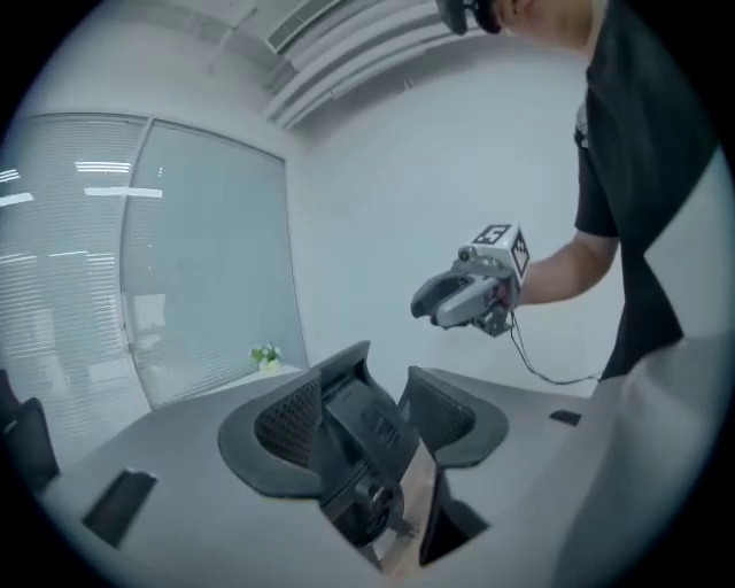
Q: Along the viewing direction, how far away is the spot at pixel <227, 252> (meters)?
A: 0.852
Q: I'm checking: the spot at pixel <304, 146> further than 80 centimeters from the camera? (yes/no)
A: yes
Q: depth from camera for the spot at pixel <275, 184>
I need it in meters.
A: 1.122
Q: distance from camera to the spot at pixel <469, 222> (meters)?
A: 0.875
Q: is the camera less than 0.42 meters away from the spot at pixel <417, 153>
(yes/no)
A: no
